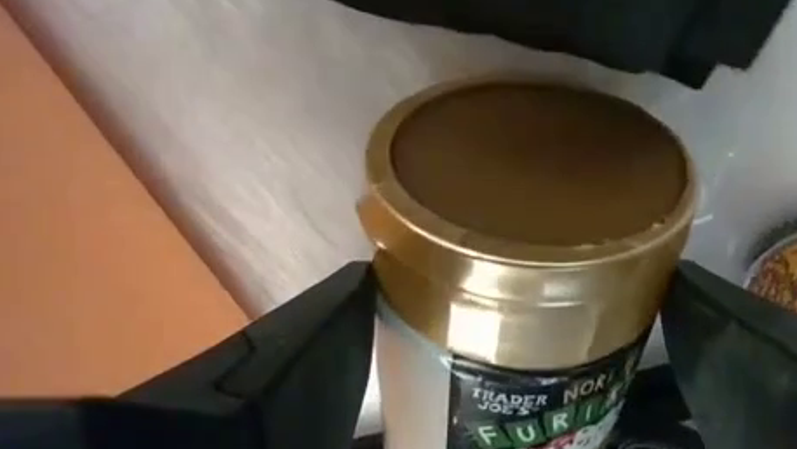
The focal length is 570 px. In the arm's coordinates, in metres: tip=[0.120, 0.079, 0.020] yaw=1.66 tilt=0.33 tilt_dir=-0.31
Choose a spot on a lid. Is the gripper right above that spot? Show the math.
Lid: at (514, 308)
Going straight down, the gripper lands at: (525, 289)
Error right in the picture ≈ -0.001 m
Error up in the picture ≈ 0.017 m (measured in the arm's xy plane; from this camera angle, the point appears below the landing spot)
Picture right, in the arm's axes = (cos(yaw), sin(yaw)) = (cos(1.66), sin(1.66)) = (-0.089, 0.996)
Picture up, in the arm's axes = (-sin(yaw), cos(yaw)) = (-0.996, -0.089)
Move = error right × picture right + error up × picture up = -0.001 × (-0.089, 0.996) + 0.017 × (-0.996, -0.089) = (-0.017, -0.003) m
Target = tip + move = (0.120, 0.079) + (-0.017, -0.003) = (0.103, 0.076) m
Length of the move = √((-0.017)² + (-0.003)²) = 0.017 m
Lined up (within 0.02 m)? 0.017 < 0.02, so yes
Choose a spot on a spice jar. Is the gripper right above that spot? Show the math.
Spice jar: at (526, 221)
Going straight down, the gripper lands at: (525, 289)
Error right in the picture ≈ -0.001 m
Error up in the picture ≈ 0.026 m
Picture right, in the arm's axes = (cos(yaw), sin(yaw)) = (cos(1.66), sin(1.66)) = (-0.089, 0.996)
Picture up, in the arm's axes = (-sin(yaw), cos(yaw)) = (-0.996, -0.089)
Move = error right × picture right + error up × picture up = -0.001 × (-0.089, 0.996) + 0.026 × (-0.996, -0.089) = (-0.026, -0.003) m
Target = tip + move = (0.120, 0.079) + (-0.026, -0.003) = (0.094, 0.076) m
Length of the move = √((-0.026)² + (-0.003)²) = 0.026 m
Lined up (within 0.02 m)? 0.026 ≥ 0.02, so no
